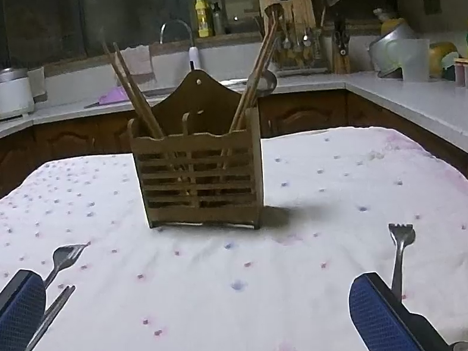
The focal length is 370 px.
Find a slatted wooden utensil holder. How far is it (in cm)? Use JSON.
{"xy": [202, 174], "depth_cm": 42.4}
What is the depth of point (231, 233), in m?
0.419
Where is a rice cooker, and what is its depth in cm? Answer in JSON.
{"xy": [7, 96], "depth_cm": 178.5}
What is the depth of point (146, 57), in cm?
200.8
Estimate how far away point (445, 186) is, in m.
0.423
